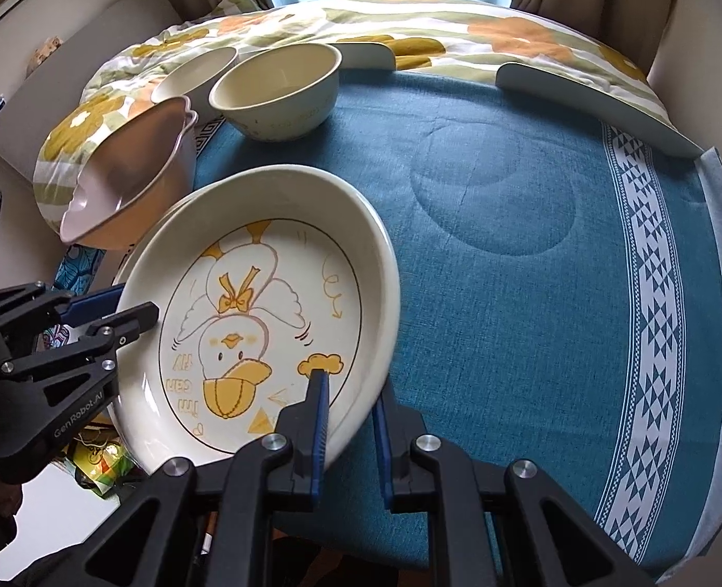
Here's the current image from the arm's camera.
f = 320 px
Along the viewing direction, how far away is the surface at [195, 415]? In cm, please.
13.4 centimetres

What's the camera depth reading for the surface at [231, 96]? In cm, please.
22.8 centimetres

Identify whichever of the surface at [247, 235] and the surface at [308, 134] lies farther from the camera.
the surface at [308, 134]

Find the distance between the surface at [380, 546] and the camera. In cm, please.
12.6 centimetres

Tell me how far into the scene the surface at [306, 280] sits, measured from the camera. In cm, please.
14.9 centimetres

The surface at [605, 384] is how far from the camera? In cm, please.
13.5 centimetres

